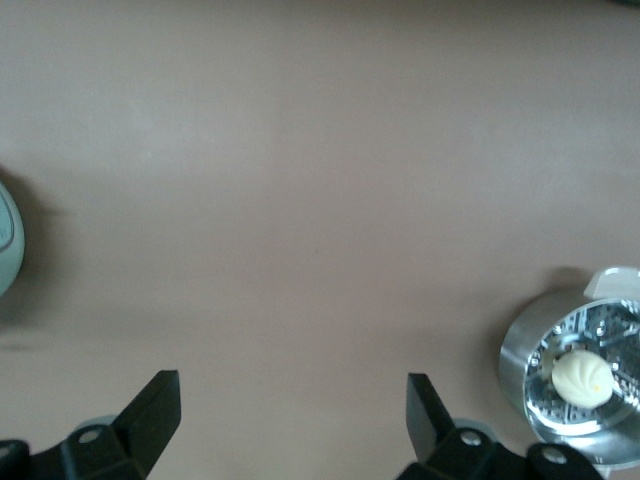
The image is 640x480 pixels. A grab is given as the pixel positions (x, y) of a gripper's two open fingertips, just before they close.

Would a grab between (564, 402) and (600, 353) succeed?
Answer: Yes

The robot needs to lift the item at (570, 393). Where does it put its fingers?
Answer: [[559, 399], [599, 353]]

